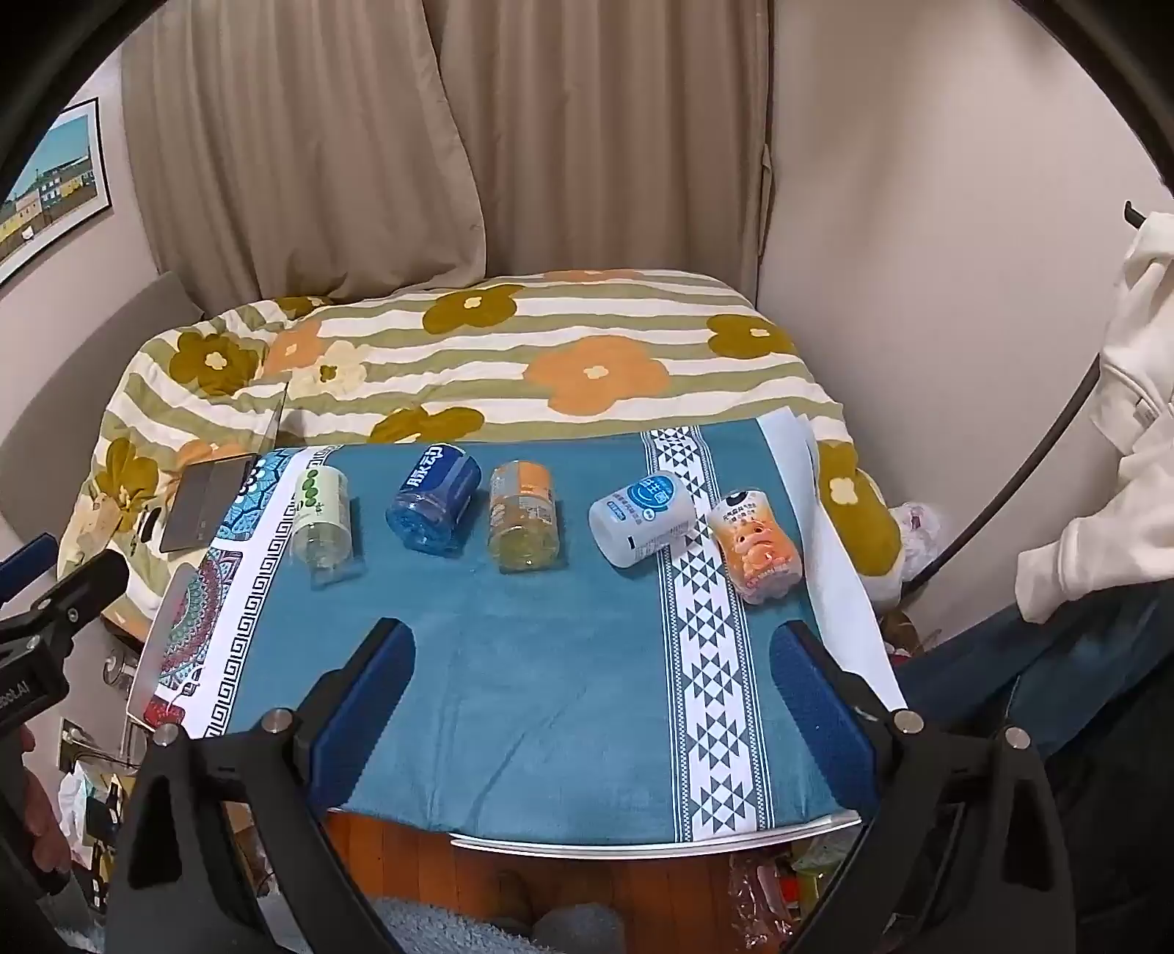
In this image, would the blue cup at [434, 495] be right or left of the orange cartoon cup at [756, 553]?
Left
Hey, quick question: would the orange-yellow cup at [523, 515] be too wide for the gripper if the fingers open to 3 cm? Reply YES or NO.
YES
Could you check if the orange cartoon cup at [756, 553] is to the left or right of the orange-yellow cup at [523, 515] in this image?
Right
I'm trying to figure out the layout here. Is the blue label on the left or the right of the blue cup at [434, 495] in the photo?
Right
